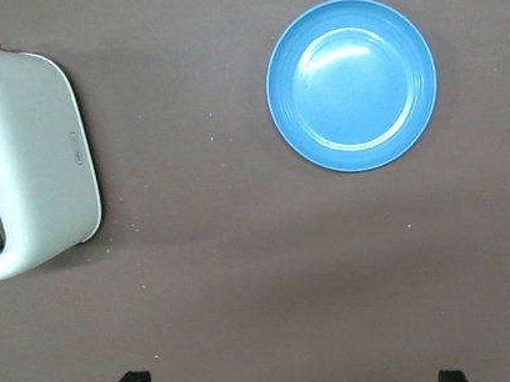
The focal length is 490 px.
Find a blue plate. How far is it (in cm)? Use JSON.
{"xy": [350, 83], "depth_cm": 58.0}
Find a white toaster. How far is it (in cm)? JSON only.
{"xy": [14, 101], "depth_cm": 45.6}
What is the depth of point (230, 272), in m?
0.63
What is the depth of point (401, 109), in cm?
58.7
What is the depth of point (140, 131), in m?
0.59
